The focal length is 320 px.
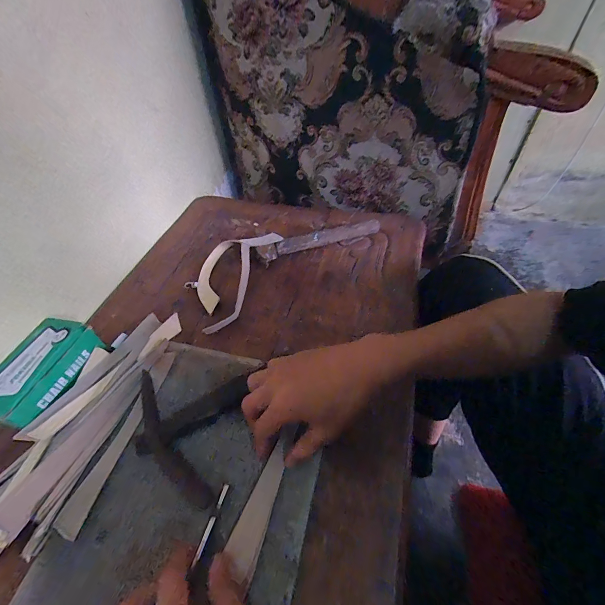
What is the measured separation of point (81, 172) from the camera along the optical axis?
0.430 m

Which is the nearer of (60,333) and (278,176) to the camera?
(60,333)

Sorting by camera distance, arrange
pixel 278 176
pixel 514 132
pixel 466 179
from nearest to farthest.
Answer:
pixel 466 179 < pixel 278 176 < pixel 514 132

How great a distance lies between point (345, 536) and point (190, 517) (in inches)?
5.39

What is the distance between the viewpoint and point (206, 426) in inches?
12.79

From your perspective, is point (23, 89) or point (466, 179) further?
point (466, 179)

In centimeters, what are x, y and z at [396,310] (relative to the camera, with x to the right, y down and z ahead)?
(12.6, 1.2, 43.7)

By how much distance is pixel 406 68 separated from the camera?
1.469ft

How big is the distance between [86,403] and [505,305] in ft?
1.500

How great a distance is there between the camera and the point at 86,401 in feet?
1.144

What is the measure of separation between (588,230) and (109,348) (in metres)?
1.512

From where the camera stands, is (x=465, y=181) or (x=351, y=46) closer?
(x=351, y=46)

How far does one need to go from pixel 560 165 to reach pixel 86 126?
4.430 feet

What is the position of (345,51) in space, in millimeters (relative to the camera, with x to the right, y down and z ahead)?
(60, -353, 461)

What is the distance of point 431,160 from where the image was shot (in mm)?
519

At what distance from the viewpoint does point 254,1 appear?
0.470 meters

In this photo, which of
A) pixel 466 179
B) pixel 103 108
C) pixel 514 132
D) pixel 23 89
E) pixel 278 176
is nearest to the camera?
pixel 23 89

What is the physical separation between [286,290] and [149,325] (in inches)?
7.57

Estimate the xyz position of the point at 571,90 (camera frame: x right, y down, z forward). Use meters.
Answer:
(0.330, -0.260, 0.404)

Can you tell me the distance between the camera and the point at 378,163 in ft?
1.822

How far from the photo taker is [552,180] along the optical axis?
3.705ft

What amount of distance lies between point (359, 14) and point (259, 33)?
0.159m

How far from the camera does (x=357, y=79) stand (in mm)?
487
